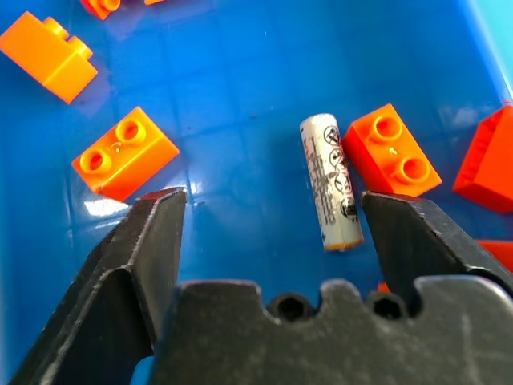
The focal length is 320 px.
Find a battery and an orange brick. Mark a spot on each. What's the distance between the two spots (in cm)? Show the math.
Battery: at (329, 181), depth ~ 10.7 cm
Orange brick: at (392, 149), depth ~ 10.1 cm
Gap across the image ~ 2.1 cm
Depth gap = 10.7 - 10.1 = 0.6 cm
Total distance = sqrt(gap across the image**2 + depth gap**2) = sqrt(2.1**2 + 0.6**2) = 2.2 cm
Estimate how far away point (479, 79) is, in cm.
11.9
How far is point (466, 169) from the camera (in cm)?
10.7
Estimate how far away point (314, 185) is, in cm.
11.2
